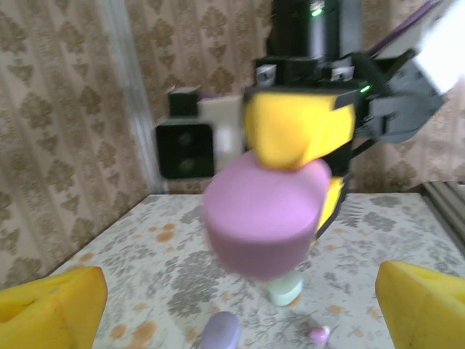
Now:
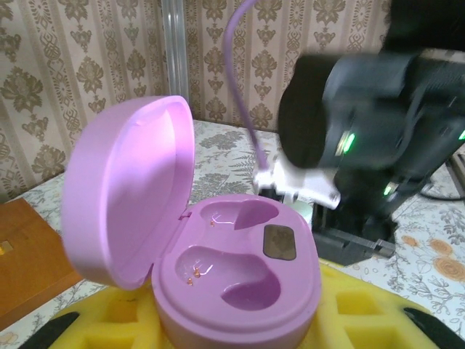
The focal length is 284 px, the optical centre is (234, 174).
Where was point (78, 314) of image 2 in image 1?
on the gripper
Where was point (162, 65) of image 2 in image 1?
[132, 149]
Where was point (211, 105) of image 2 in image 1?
hidden
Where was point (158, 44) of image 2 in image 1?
[125, 131]
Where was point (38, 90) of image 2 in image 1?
[6, 204]
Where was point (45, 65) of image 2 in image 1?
[12, 178]
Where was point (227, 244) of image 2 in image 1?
out of view
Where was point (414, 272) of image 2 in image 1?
hidden
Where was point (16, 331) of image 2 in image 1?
out of view
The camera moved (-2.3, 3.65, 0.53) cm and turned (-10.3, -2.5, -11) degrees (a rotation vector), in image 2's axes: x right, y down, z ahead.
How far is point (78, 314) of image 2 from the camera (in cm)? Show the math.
Same point in image 1: it moves with the camera, so can't triangulate
Depth by eye: about 6.1 cm
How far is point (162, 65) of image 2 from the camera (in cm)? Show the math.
Same point in image 1: (132, 149)
Lens distortion: small
With the camera's turn undone = (132, 149) rotated by (10.3, 2.5, 11) degrees = (154, 79)
Shift in y = 79 - 65 = 14 px
Pixels from centre = 79 - 174 = -95 px
Depth = (focal length * move down - pixels from centre * move ahead) / shift = (284 * 3.65 - (-95) * 0.53) / 14 = (1036.6 - (-50.35)) / 14 = 1086.95 / 14 = 77.6 cm
